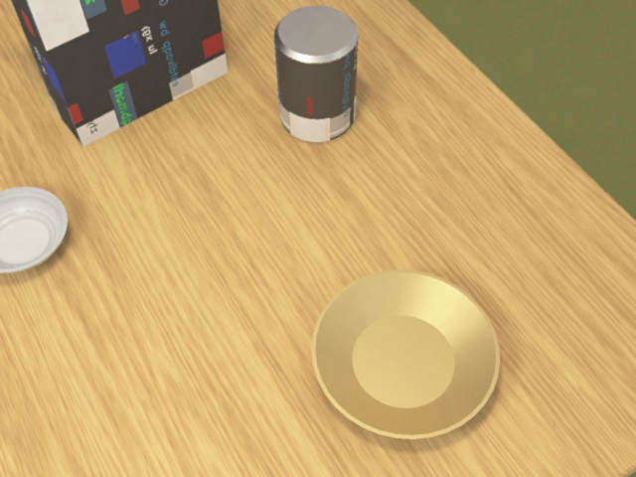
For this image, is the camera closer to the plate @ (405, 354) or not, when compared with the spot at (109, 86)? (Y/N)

Y.

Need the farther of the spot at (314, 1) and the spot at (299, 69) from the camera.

spot at (314, 1)

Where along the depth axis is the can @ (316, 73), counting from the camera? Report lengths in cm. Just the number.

68.7

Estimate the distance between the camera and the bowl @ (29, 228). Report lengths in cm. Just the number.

70.7

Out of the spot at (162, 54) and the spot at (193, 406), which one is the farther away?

spot at (162, 54)

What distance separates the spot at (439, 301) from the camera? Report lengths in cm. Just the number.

64.8

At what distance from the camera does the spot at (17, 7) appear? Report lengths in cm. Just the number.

67.2

